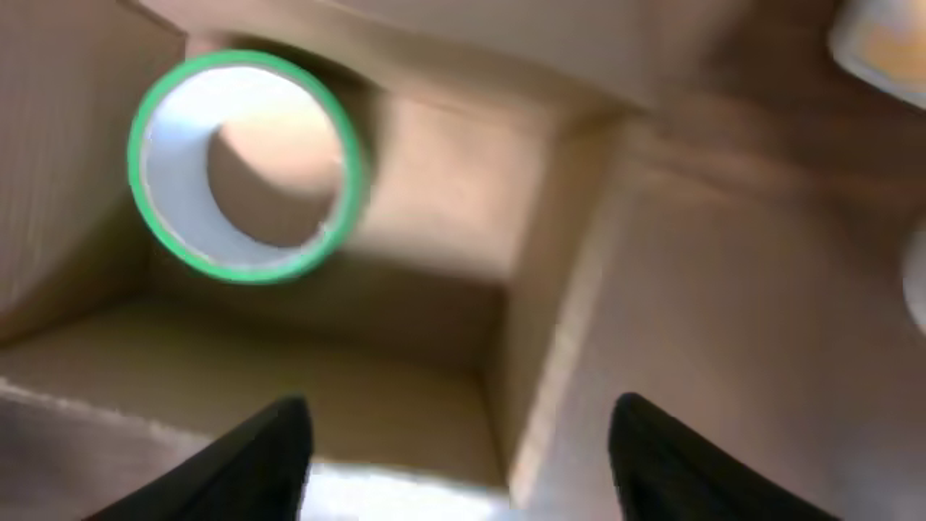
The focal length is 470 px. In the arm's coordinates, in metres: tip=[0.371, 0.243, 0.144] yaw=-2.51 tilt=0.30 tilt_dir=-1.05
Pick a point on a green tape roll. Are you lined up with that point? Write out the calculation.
Green tape roll: pixel (217, 86)
Going straight down, the gripper lands at: (450, 285)
Gap right in the picture ≈ -0.099 m
Gap up in the picture ≈ 0.092 m
Picture right, in the arm's axes = (cos(yaw), sin(yaw)) = (cos(-2.51), sin(-2.51)) = (-0.807, -0.590)
Picture up, in the arm's axes = (-sin(yaw), cos(yaw)) = (0.590, -0.807)
Move = gap right * picture right + gap up * picture up = -0.099 * (-0.807, -0.590) + 0.092 * (0.590, -0.807) = (0.134, -0.016) m
Target = tip + move = (0.371, 0.243) + (0.134, -0.016) = (0.505, 0.227) m
Distance to move = sqrt(0.134^2 + (-0.016)^2) = 0.135 m
Lined up (within 0.02 m)? 0.135 >= 0.02, so no
